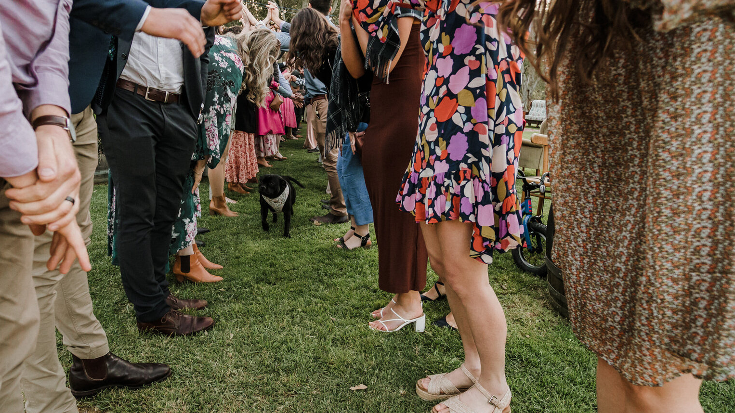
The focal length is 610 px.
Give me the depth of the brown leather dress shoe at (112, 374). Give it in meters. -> Maybe 1.88 metres.
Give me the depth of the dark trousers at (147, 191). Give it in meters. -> Maybe 2.14 metres.
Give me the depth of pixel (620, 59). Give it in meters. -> Maybe 1.05 metres.
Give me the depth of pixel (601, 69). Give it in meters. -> Maybe 1.07 metres.
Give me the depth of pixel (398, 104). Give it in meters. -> Maybe 2.15 metres.
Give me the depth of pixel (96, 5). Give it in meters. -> Maybe 1.44 metres.
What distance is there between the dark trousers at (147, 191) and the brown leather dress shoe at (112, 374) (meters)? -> Looks like 0.61 metres.
